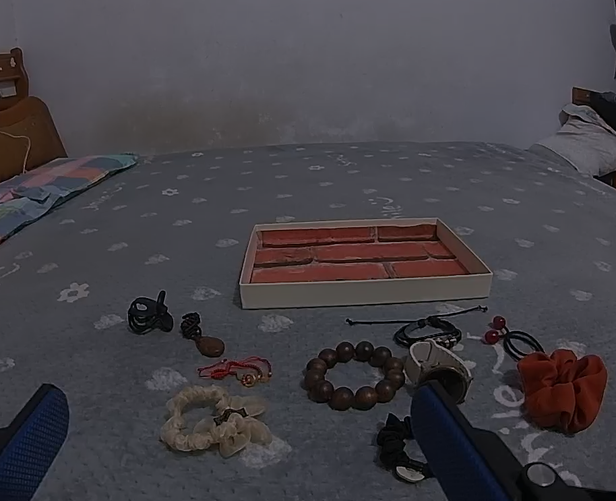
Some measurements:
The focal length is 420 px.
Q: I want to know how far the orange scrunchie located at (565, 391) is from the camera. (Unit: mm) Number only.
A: 284
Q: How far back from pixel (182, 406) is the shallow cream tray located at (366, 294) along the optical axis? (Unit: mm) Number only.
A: 204
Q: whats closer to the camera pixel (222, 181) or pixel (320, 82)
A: pixel (222, 181)
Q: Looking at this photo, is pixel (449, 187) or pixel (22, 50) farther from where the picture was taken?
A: pixel (22, 50)
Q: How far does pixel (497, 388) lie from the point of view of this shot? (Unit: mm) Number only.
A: 353
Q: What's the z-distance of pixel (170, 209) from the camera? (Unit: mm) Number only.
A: 960
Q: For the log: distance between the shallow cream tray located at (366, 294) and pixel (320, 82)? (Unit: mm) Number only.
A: 1424
